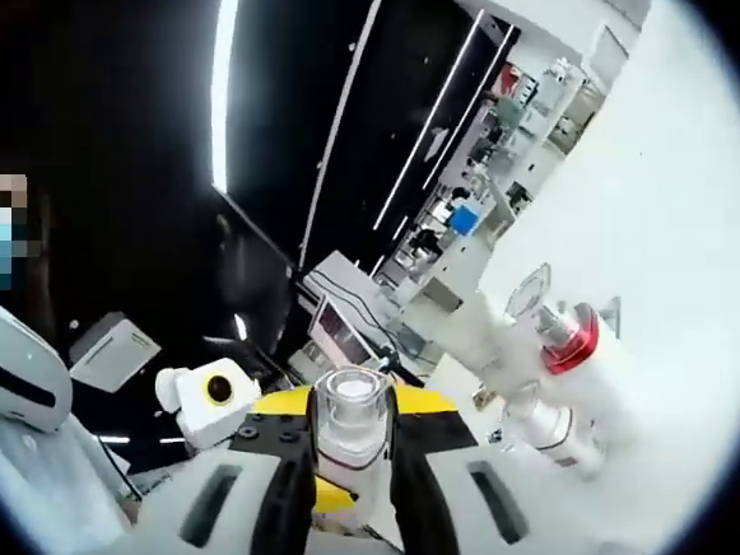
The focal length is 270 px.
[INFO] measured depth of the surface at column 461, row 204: 2.94 metres.
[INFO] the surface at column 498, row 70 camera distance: 4.08 metres.
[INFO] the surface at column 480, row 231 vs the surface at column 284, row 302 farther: The surface at column 480, row 231.
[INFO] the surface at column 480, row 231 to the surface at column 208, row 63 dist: 2.87 metres.
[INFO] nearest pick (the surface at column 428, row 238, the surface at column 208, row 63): The surface at column 208, row 63.
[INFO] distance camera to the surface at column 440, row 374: 0.64 metres.
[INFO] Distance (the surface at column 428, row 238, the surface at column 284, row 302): 4.39 metres.
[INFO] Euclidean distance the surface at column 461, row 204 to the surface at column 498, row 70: 4.23 metres.
